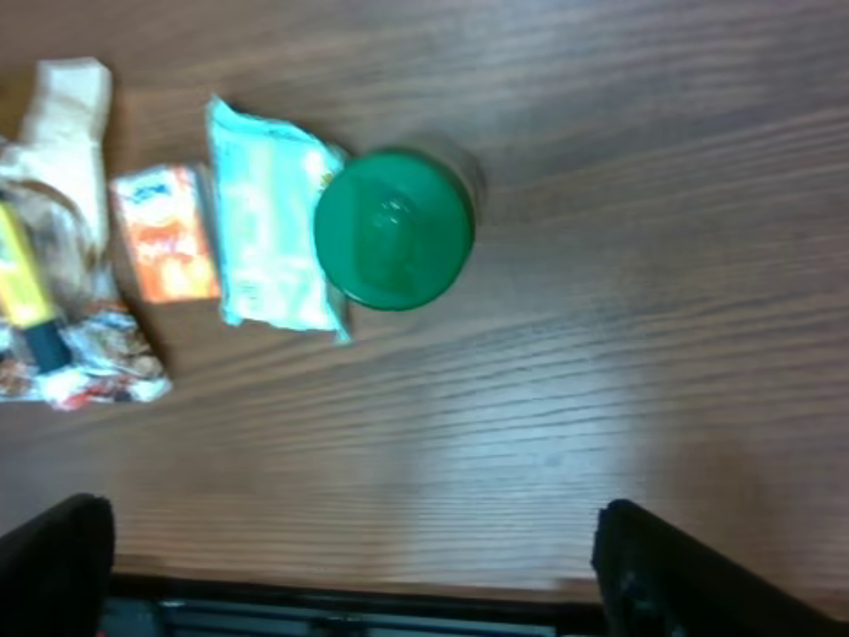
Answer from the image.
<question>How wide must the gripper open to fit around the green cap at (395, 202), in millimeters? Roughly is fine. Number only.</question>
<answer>65</answer>
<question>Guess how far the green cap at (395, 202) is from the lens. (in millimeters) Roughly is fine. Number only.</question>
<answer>226</answer>
